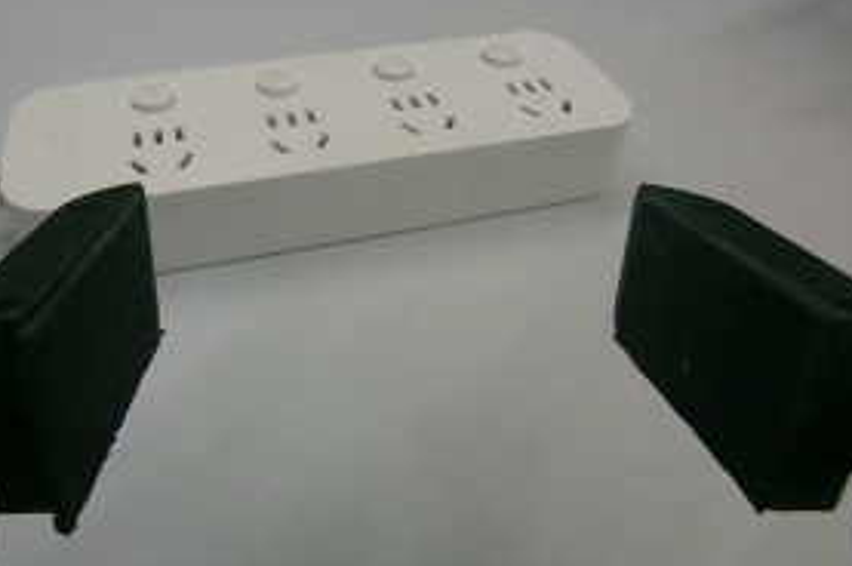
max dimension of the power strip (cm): 20
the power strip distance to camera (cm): 20
